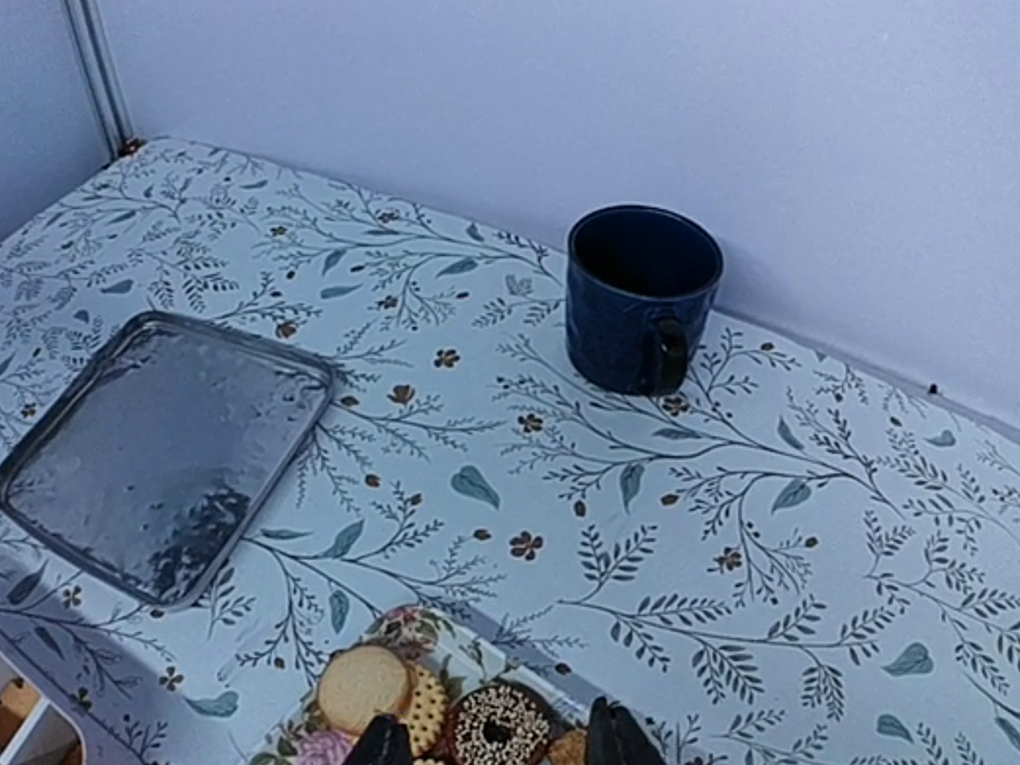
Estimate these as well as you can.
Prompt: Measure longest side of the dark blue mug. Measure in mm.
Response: ~114 millimetres.

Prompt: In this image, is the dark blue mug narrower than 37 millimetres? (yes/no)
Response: No.

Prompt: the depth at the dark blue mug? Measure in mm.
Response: ~405 millimetres.

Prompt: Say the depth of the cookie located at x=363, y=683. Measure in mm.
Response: ~266 millimetres.

